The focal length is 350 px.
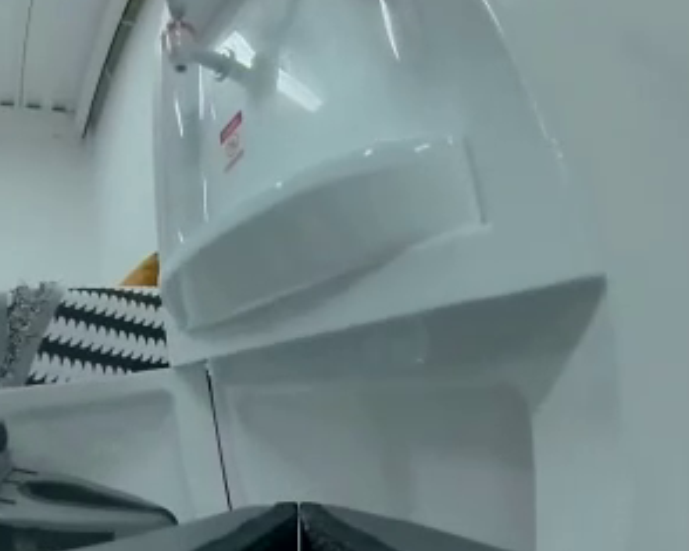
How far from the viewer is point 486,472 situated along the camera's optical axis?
0.285 metres

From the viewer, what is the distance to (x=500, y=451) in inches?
10.96

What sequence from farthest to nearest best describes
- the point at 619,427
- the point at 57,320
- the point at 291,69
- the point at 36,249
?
the point at 36,249
the point at 57,320
the point at 291,69
the point at 619,427

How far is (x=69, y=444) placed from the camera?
0.750ft

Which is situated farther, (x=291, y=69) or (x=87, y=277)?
(x=87, y=277)

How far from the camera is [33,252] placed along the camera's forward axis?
2.054 meters

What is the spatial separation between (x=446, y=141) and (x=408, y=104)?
64mm

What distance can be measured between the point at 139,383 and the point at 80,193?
301.4 cm

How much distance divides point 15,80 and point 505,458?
12.499ft

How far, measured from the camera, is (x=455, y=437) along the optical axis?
30.9 cm

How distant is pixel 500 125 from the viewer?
0.341 feet

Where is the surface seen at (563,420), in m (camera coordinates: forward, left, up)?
(0.118, -0.085, -0.053)

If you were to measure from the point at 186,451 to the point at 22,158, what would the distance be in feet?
11.206

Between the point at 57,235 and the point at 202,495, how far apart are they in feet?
9.405

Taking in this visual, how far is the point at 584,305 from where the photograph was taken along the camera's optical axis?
11.6 cm

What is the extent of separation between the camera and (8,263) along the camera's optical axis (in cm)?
192.2

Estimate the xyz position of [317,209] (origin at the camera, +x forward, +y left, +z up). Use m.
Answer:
(0.124, 0.009, 0.023)

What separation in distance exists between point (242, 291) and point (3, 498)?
0.167m

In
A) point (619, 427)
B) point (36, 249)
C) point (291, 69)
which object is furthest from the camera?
point (36, 249)

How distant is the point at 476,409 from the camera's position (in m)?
0.297

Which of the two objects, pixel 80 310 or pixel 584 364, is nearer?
pixel 584 364

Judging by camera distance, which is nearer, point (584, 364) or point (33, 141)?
point (584, 364)

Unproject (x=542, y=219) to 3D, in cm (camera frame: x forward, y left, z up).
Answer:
(9.4, -5.5, 1.7)
